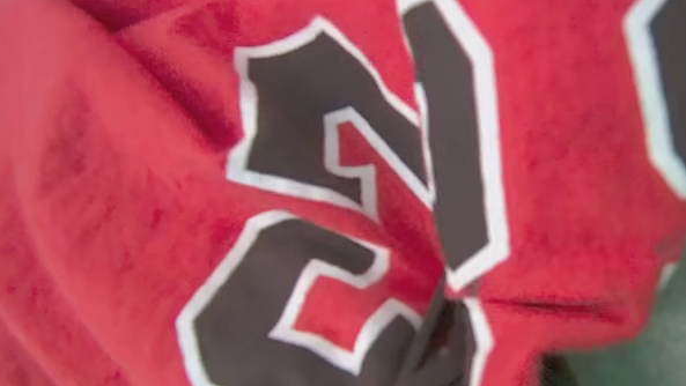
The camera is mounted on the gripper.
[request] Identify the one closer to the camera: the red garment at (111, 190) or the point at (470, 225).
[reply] the point at (470, 225)
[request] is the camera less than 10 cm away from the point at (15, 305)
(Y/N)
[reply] N
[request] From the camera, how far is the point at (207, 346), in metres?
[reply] Its depth is about 0.101 m.
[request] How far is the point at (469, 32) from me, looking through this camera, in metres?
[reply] Roughly 0.069 m from the viewpoint.
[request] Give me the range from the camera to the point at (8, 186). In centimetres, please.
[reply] Looks like 14.9 cm.
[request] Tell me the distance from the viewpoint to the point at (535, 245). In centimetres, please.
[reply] About 6.6 cm.
